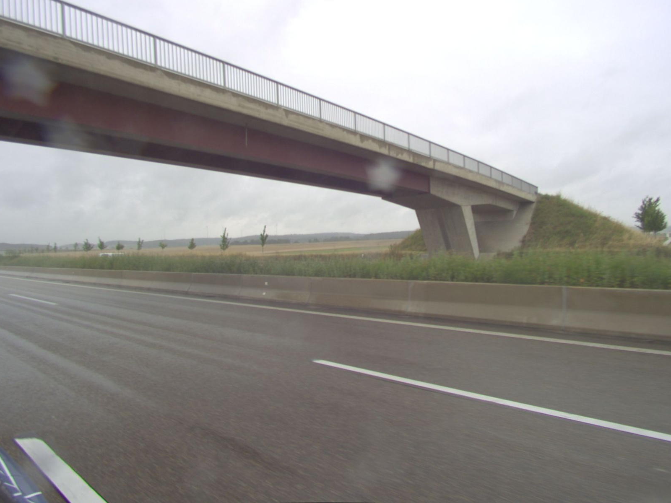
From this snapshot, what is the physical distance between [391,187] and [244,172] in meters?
12.8

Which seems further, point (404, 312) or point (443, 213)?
point (443, 213)

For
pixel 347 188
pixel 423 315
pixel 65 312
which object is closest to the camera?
pixel 423 315

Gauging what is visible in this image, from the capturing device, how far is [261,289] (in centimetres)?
1436

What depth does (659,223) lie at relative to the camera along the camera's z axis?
143 feet

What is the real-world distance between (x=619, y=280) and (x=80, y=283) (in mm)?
27801

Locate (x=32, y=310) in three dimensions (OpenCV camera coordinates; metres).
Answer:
(-8.86, 1.67, 12.12)

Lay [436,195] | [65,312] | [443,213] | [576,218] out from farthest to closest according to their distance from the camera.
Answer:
[576,218] > [443,213] > [436,195] > [65,312]

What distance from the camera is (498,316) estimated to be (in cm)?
889

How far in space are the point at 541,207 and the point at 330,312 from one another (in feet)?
113

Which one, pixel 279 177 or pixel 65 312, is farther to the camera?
pixel 279 177

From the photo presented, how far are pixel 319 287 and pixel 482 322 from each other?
16.7ft

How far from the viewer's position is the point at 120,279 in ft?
72.8

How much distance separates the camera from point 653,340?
7188mm

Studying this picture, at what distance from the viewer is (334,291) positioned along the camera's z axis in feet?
39.8

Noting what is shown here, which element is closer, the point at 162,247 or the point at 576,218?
the point at 576,218

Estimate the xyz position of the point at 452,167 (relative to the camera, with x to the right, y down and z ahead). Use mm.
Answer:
(7713, -5409, 27720)

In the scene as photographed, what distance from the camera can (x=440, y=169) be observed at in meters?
26.5

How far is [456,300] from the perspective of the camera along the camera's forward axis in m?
9.72

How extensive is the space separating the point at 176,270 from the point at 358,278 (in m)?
10.7

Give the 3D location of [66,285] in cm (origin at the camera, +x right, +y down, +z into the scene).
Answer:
(-1585, 194, 2446)

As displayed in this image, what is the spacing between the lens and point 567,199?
41083 mm

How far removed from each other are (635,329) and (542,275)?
1.97 m
